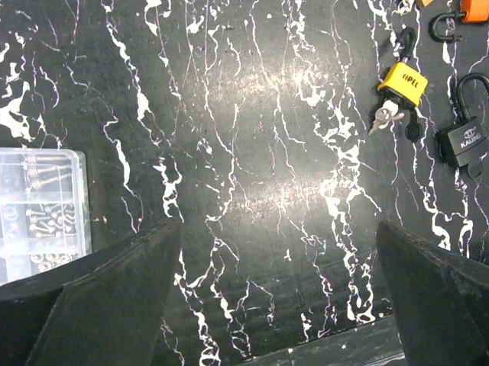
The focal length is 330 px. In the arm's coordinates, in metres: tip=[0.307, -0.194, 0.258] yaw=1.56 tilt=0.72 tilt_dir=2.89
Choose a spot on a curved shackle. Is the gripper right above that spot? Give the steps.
Curved shackle: at (478, 76)
Going straight down, the gripper lands at: (237, 163)
Error right in the picture: about 0.292 m
Error up in the picture: about 0.104 m
Picture right, in the arm's axes = (cos(yaw), sin(yaw)) = (cos(1.56), sin(1.56)) = (0.011, 1.000)
Picture up, in the arm's axes = (-sin(yaw), cos(yaw)) = (-1.000, 0.011)
Move = error right * picture right + error up * picture up = 0.292 * (0.011, 1.000) + 0.104 * (-1.000, 0.011) = (-0.101, 0.293) m
Target = tip + move = (0.307, -0.194) + (-0.101, 0.293) = (0.206, 0.099) m
Length of the move = sqrt((-0.101)^2 + 0.293^2) = 0.310 m
Lined up (within 0.02 m)? 0.310 >= 0.02, so no
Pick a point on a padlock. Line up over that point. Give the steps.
Padlock: at (402, 88)
Going straight down, the gripper lands at: (237, 163)
Error right in the picture: about 0.188 m
Error up in the picture: about 0.087 m
Picture right, in the arm's axes = (cos(yaw), sin(yaw)) = (cos(1.56), sin(1.56)) = (0.011, 1.000)
Picture up, in the arm's axes = (-sin(yaw), cos(yaw)) = (-1.000, 0.011)
Move = error right * picture right + error up * picture up = 0.188 * (0.011, 1.000) + 0.087 * (-1.000, 0.011) = (-0.085, 0.189) m
Target = tip + move = (0.307, -0.194) + (-0.085, 0.189) = (0.222, -0.005) m
Length of the move = sqrt((-0.085)^2 + 0.189^2) = 0.207 m
Already lined up (within 0.02 m)? 0.207 >= 0.02, so no
